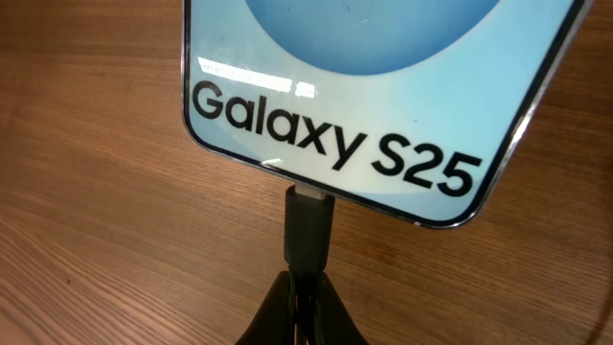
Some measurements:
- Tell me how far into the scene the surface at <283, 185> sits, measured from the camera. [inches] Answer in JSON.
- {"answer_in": 11.8}
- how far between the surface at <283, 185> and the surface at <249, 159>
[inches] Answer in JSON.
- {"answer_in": 8.9}
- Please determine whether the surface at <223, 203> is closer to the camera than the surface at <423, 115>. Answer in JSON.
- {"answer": false}
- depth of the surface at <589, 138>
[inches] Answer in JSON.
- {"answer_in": 9.1}
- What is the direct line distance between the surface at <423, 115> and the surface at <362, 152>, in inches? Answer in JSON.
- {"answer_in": 0.5}
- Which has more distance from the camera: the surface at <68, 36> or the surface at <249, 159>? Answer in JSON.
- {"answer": "surface at <68, 36>"}
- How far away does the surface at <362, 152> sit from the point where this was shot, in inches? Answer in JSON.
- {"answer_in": 2.5}
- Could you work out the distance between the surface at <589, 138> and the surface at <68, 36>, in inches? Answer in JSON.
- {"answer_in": 24.2}
